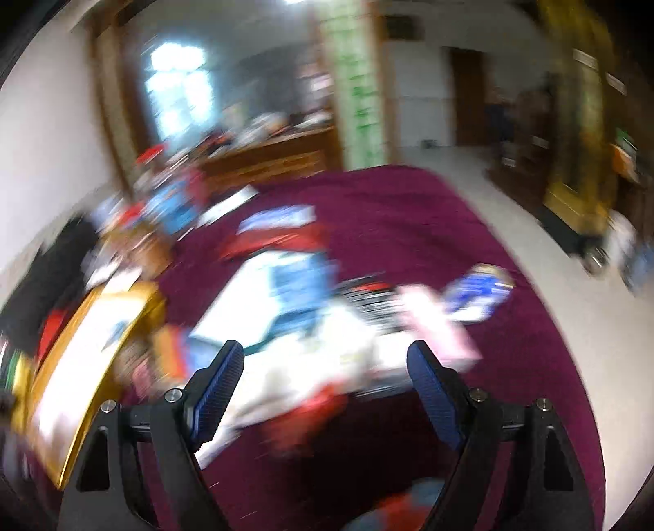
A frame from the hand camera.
- How do pixel (427, 453) and pixel (385, 278) compare, which is closer to the camera? Tell me briefly.
- Of pixel (427, 453) and pixel (385, 278), the camera is closer to pixel (427, 453).
- Who's farther from the camera here, pixel (325, 151) or pixel (419, 83)? Tell me briefly.
- Of pixel (325, 151) and pixel (419, 83), the more distant from the viewpoint is pixel (419, 83).
- What is the distance between the camera and pixel (217, 357)? Tell me briefly.
- Pixel (217, 357) has a depth from the camera of 93mm.
